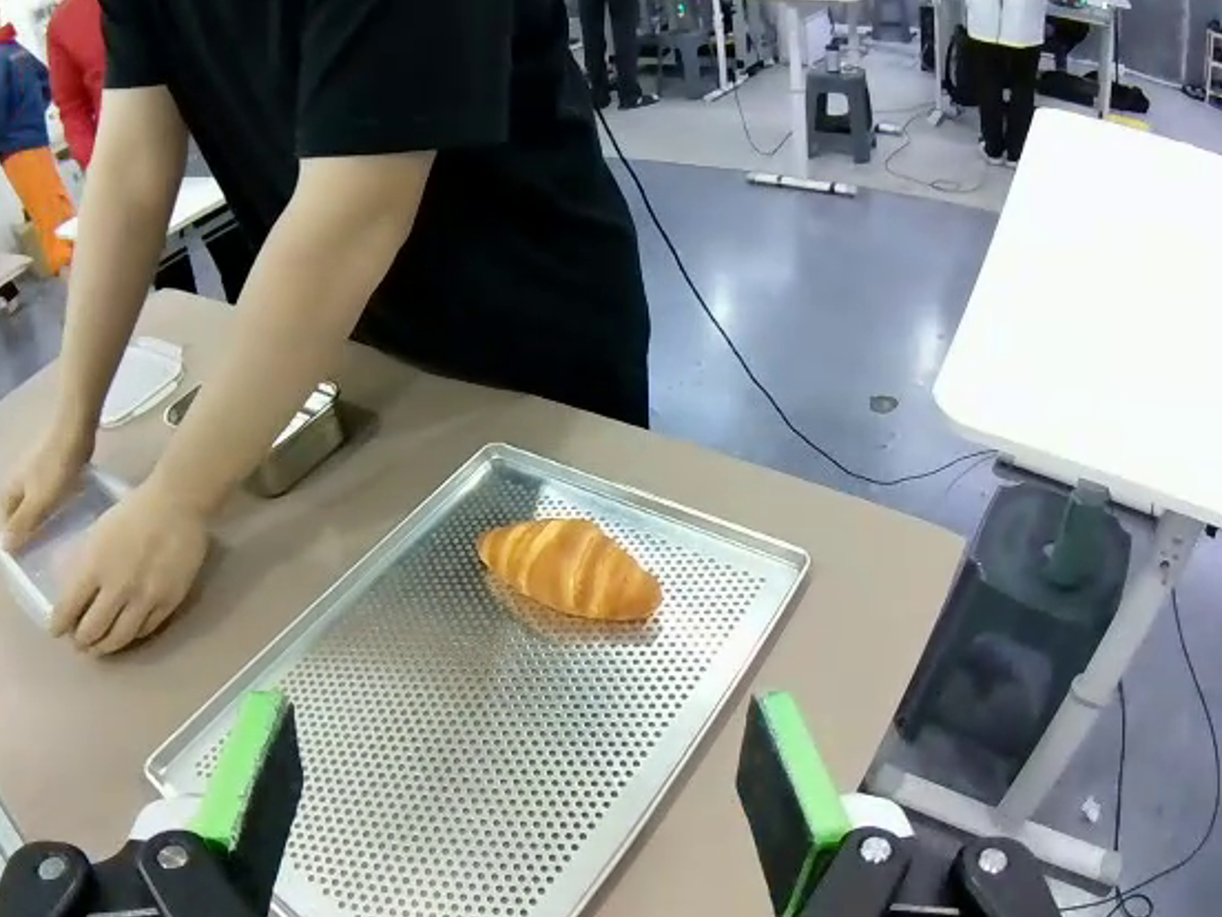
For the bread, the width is 6.6 cm.
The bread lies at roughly 54.0 cm from the camera.
